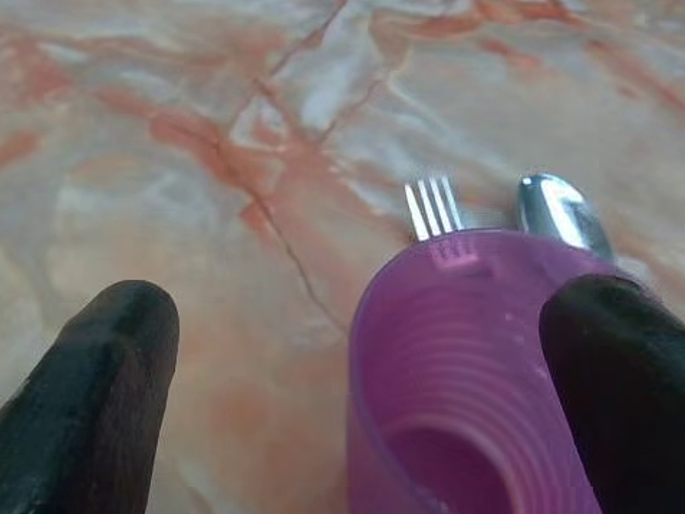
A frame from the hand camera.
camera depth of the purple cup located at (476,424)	6.9 inches
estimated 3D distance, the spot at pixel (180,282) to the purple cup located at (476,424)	4.7 inches
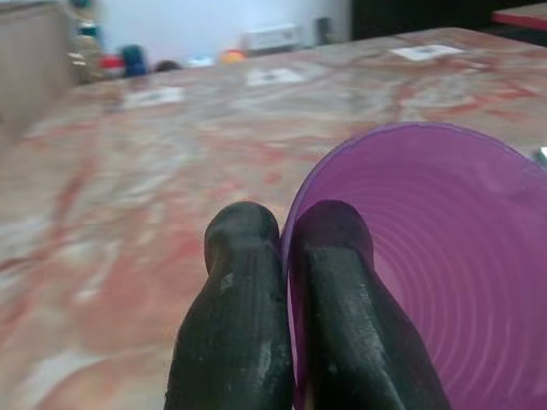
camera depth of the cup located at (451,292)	5.4 inches
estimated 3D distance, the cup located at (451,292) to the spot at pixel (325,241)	2.8 inches
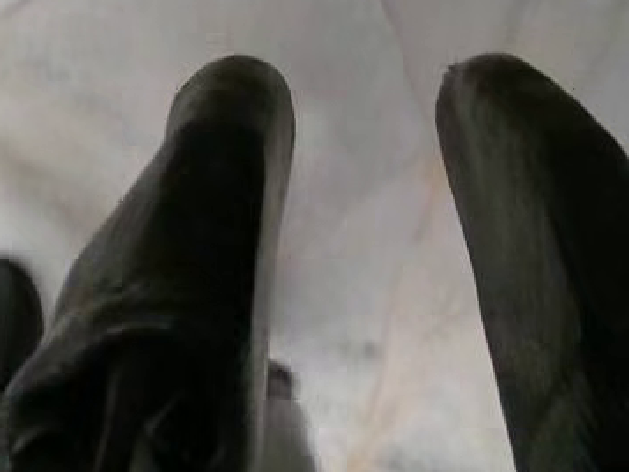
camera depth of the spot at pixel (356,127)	25.9 inches
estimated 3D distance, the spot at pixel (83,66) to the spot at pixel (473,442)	19.6 inches
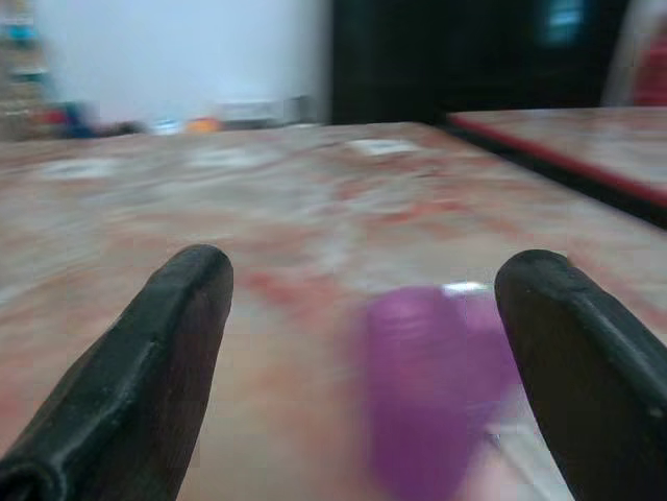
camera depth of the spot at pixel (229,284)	4.0 inches
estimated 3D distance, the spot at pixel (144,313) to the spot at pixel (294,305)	10.3 inches
